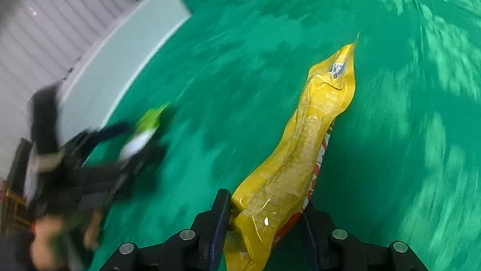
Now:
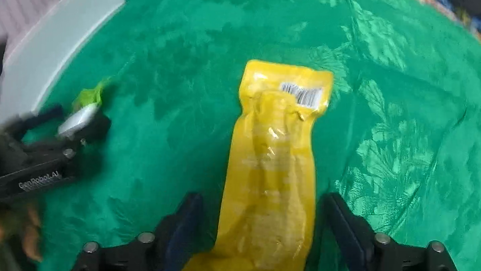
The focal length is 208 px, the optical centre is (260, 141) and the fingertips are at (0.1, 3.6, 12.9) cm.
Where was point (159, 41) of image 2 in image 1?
[216, 63]
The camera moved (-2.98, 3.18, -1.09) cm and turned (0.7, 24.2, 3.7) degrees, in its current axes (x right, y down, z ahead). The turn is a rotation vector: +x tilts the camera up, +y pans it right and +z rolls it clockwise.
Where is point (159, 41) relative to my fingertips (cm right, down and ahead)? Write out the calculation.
In image 1: (216, 63)
Lens distortion: too large to triangulate
Depth by eye ~ 19.7 cm
Right of the camera ~ -11.5 cm
Down from the camera ~ -11.4 cm
From the fingertips = (right, down, depth) - fingertips = (-11.5, -11.4, 19.7) - (0.1, 3.6, 12.9) = (-11.6, -15.0, 6.8) cm
Between the fingers? no
